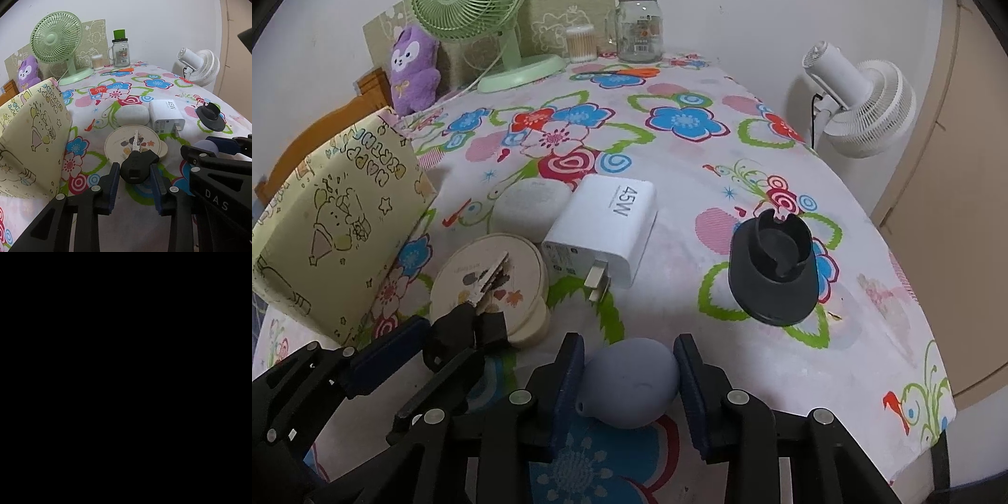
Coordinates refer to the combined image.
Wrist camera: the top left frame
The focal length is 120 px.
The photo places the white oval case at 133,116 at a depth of 17.9cm.
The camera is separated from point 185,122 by 18.4cm.
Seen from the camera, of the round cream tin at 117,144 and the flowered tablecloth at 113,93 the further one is the flowered tablecloth.
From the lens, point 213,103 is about 22.5cm away.
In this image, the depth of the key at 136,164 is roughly 11.6cm.
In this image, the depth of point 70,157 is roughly 15.5cm.
